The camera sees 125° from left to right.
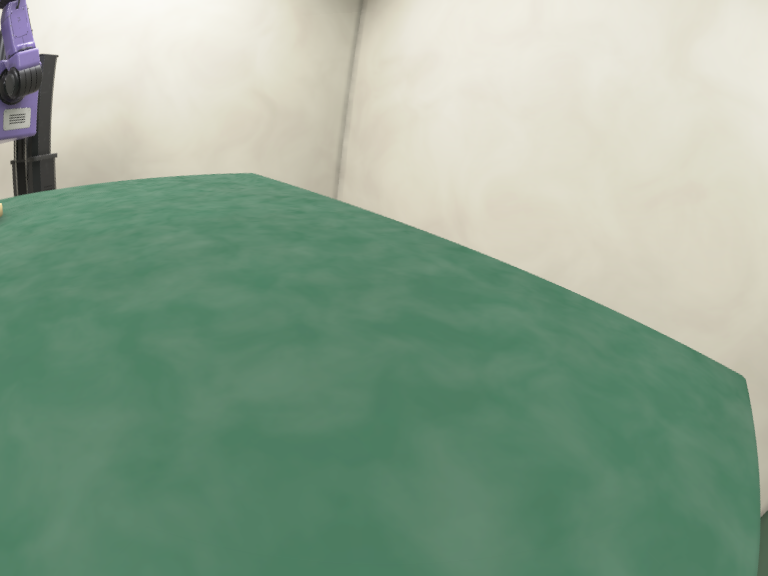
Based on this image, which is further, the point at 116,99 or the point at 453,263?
the point at 116,99

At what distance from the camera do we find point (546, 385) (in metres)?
0.17

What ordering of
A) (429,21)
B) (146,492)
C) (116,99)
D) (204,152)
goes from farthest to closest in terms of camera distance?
(204,152), (429,21), (116,99), (146,492)

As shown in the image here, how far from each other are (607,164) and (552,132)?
0.25 meters

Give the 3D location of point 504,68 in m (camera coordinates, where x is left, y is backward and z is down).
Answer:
(-0.508, -1.224, -0.926)

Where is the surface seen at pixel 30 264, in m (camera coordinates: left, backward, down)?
(0.323, -0.204, -0.021)

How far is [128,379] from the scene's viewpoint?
125mm

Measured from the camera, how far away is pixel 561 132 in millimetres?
1116

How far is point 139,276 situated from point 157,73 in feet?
5.84

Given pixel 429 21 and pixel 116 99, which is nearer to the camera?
pixel 116 99

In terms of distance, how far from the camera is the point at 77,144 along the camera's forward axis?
1.15 metres

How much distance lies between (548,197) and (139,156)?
1.91m

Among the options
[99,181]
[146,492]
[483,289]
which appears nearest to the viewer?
[146,492]

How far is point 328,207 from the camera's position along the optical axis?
52.8 centimetres

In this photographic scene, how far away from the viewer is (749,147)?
59.4cm

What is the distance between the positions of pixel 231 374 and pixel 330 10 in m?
2.35

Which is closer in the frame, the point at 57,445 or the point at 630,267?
the point at 57,445

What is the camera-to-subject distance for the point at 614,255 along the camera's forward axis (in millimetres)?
1055

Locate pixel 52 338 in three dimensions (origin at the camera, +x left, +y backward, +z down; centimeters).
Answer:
(18.5, -13.3, 2.8)

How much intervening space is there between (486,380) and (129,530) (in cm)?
16.4

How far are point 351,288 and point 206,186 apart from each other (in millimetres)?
548

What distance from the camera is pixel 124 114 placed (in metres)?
1.26

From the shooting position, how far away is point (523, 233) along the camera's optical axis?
133.3 centimetres
